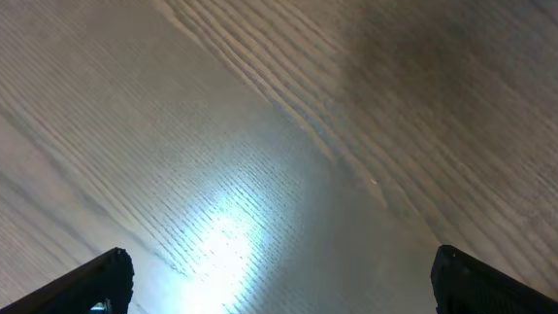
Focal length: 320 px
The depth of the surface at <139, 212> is 31.4 cm.
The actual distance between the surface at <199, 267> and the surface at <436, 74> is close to 28.1 cm.
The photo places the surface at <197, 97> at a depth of 29.5 cm.
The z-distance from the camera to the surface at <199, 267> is 31.1 cm.
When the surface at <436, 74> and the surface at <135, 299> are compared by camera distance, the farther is the surface at <135, 299>.
